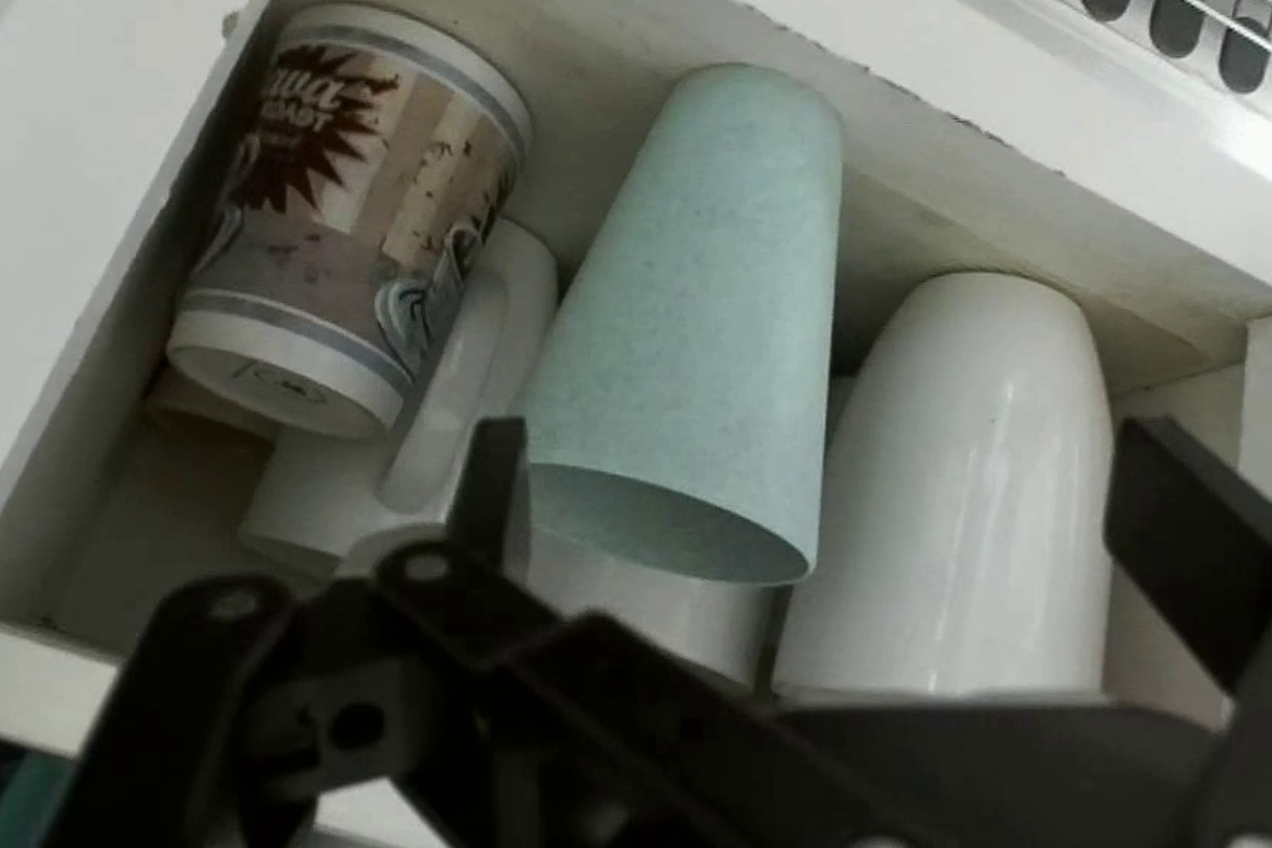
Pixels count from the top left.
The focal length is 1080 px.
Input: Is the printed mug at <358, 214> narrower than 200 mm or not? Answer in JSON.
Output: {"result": true}
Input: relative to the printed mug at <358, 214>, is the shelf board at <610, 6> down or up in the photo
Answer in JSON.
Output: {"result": "up"}
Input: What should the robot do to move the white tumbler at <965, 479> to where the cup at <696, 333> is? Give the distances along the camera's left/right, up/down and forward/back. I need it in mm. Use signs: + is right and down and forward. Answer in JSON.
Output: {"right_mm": -88, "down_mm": -46, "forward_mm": -76}
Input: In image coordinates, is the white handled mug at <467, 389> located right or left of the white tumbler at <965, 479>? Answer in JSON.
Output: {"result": "left"}
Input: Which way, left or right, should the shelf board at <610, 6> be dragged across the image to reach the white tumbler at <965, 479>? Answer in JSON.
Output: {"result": "right"}
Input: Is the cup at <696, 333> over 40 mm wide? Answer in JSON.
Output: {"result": true}
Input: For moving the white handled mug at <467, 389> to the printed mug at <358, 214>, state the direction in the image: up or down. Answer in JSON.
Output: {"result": "up"}
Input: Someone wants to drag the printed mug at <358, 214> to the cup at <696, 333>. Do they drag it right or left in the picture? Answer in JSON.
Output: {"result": "right"}
